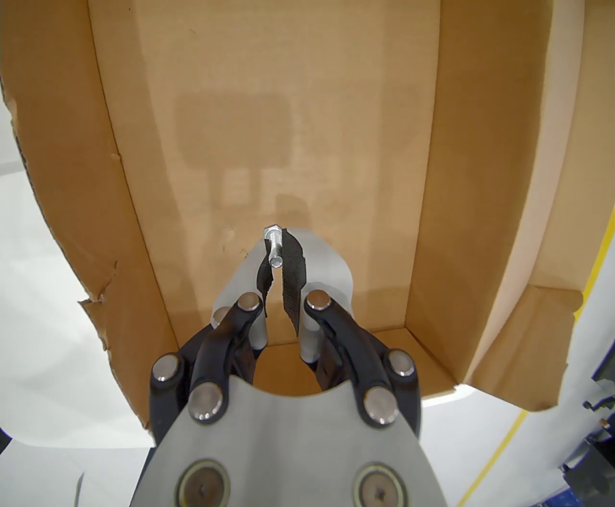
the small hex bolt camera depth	0.126 m.
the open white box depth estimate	Not in this picture.
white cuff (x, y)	Not in view.
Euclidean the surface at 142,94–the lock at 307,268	Not in view.
